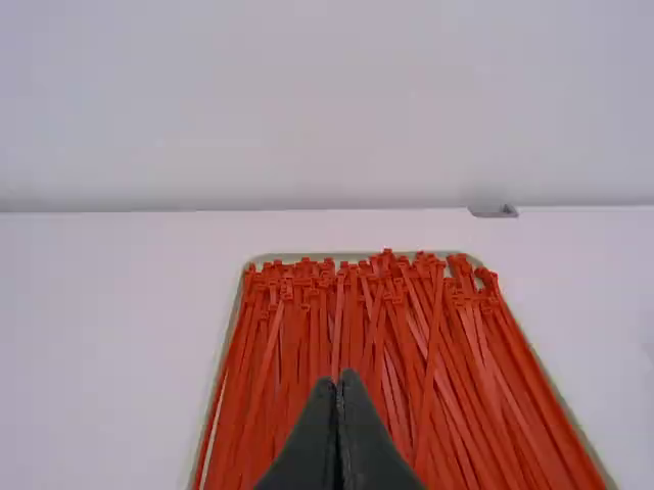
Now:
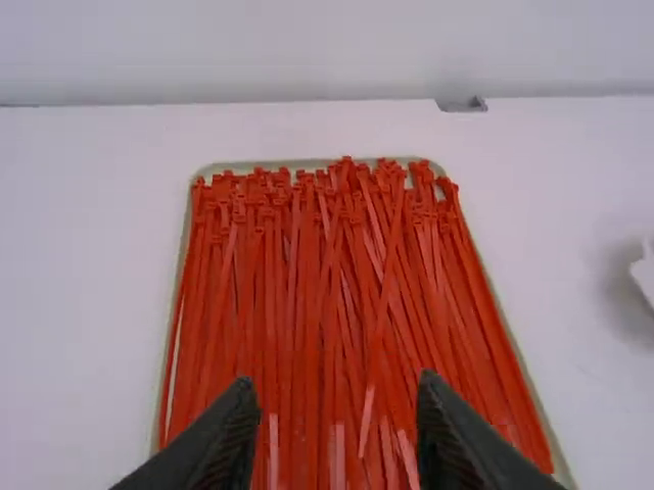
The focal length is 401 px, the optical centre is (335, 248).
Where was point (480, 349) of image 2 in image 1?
[539, 432]
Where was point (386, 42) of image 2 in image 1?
[420, 159]
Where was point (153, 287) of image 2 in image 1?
[200, 358]
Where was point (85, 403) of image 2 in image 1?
[119, 467]
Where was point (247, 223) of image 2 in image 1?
[294, 300]
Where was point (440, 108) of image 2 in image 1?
[473, 214]
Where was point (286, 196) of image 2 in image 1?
[331, 280]
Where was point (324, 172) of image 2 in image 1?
[366, 262]
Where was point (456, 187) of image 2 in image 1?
[495, 275]
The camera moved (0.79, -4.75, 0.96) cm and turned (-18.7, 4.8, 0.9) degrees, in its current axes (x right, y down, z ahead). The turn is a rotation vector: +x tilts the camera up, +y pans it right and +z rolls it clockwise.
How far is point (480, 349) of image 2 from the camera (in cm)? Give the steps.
Same point in image 1: (539, 432)
Lens distortion: small
Without the rotation = (539, 432) rotated by (18.7, -4.8, -0.9) degrees = (485, 284)
Disparity in y = 284 - 349 = -65 px
Pixels from centre = 284 - 248 = 36 px
Depth = (focal length × move down - pixels from centre × move ahead) / disparity = (401 × (-4.75) - 36 × 0.96) / (-65) = (-1904.75 - 34.56) / (-65) = -1939.31 / (-65) = 29.8 cm
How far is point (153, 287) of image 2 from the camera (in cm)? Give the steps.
Same point in image 1: (200, 358)
Lens distortion: small
Without the rotation = (200, 358) rotated by (18.7, -4.8, -0.9) degrees = (168, 228)
Disparity in y = 228 - 287 = -59 px
Pixels from centre = 228 - 248 = -20 px
Depth = (focal length × move down - pixels from centre × move ahead) / disparity = (401 × (-4.75) - (-20) × 0.96) / (-59) = (-1904.75 - (-19.2)) / (-59) = -1885.55 / (-59) = 32.0 cm
